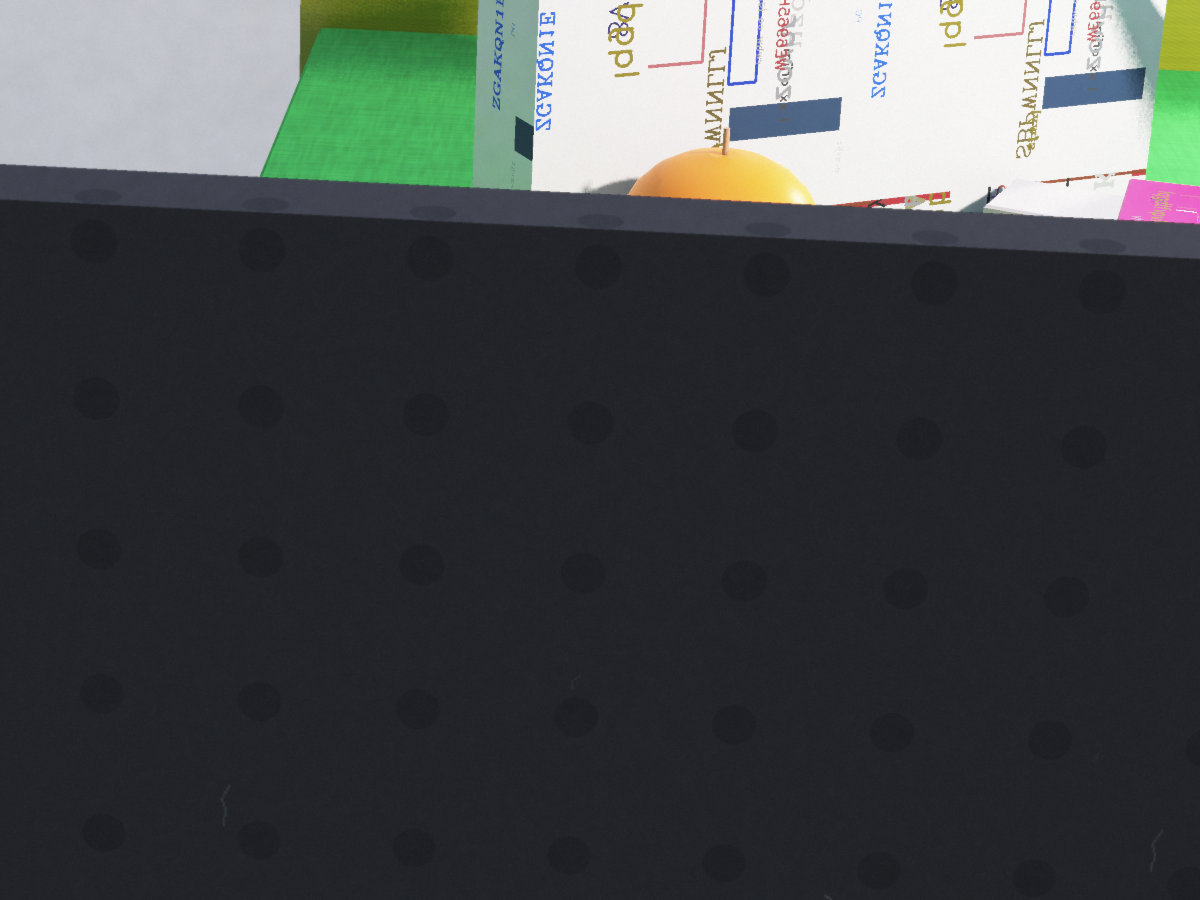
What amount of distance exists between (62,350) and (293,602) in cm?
6.1

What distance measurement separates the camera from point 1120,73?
1270 millimetres

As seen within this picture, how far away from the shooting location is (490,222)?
0.509 meters

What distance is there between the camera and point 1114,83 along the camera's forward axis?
1270 millimetres

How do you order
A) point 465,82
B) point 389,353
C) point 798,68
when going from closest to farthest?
point 389,353, point 798,68, point 465,82

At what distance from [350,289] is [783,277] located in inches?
2.90

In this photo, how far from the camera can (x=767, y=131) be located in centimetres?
119.7

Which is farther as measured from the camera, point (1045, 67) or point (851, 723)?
point (1045, 67)

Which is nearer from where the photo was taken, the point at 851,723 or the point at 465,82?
the point at 851,723

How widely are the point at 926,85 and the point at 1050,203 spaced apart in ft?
0.228

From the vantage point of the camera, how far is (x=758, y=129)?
119.5cm

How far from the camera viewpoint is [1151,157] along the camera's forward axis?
4.693 feet

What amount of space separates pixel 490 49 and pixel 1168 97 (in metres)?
0.491

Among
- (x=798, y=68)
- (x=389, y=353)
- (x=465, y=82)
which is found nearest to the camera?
(x=389, y=353)

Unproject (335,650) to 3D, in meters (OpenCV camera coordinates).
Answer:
(-0.047, 0.036, 0.539)

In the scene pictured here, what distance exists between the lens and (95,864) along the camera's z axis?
556mm

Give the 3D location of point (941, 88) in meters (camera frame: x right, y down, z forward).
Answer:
(0.139, -0.147, 1.229)

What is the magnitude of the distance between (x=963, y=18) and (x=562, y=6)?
0.184 meters

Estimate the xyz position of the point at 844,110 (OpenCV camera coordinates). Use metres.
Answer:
(0.098, -0.136, 1.211)

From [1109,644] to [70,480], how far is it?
0.185 meters

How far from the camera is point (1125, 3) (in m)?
1.258

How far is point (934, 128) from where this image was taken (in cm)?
123.5
